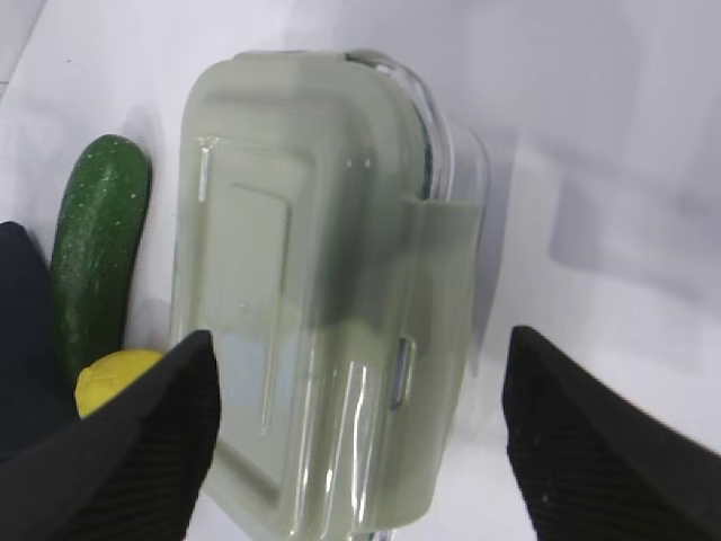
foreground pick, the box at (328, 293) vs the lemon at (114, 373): the box
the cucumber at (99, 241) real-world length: 14.9 cm
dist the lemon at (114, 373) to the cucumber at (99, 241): 7.5 cm
